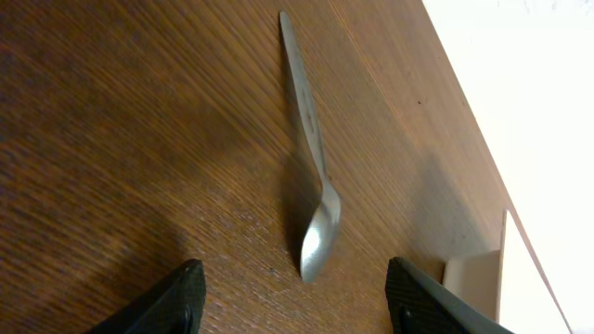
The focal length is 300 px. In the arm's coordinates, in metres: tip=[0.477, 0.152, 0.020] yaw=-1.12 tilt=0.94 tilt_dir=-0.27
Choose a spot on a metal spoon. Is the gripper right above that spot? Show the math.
Metal spoon: pixel (322, 231)
Going straight down, the gripper lands at: (240, 264)
Error right in the picture ~ 0.040 m
Error up in the picture ~ 0.013 m
Picture right, in the arm's axes = (cos(yaw), sin(yaw)) = (cos(-1.12), sin(-1.12)) = (0.436, -0.900)
Picture up, in the arm's axes = (-sin(yaw), cos(yaw)) = (0.900, 0.436)
Move = error right * picture right + error up * picture up = 0.040 * (0.436, -0.900) + 0.013 * (0.900, 0.436) = (0.029, -0.030) m
Goal = tip + move = (0.477, 0.152) + (0.029, -0.030) = (0.506, 0.122) m
Length of the move = sqrt(0.029**2 + (-0.030)**2) = 0.042 m
Lined up (within 0.02 m)? 0.042 >= 0.02, so no
